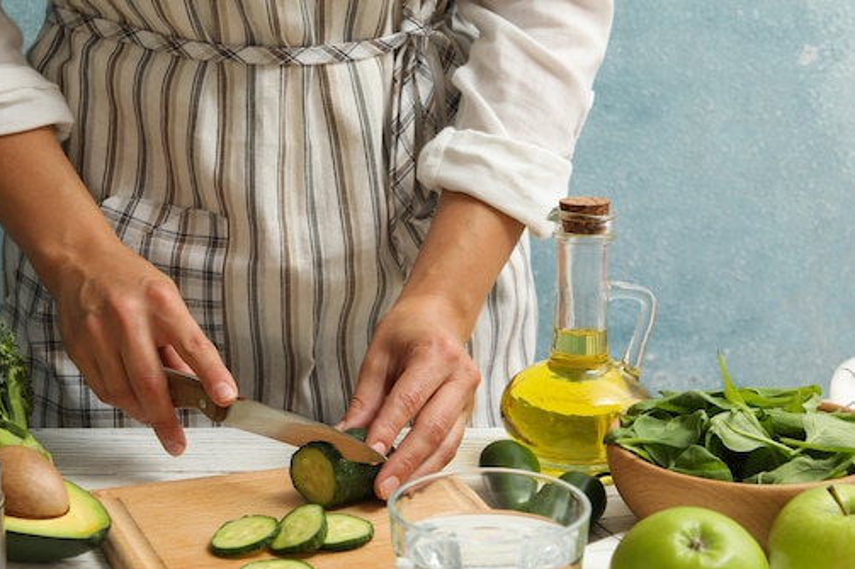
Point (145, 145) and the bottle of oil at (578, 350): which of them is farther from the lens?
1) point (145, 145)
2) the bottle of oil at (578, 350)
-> 1
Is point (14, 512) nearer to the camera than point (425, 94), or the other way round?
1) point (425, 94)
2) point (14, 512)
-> 2
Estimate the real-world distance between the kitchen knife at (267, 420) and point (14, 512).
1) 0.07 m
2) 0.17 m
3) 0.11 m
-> 2
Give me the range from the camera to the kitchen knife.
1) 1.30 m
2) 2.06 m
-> 1
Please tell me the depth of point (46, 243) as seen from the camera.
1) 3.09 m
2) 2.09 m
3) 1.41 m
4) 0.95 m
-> 3
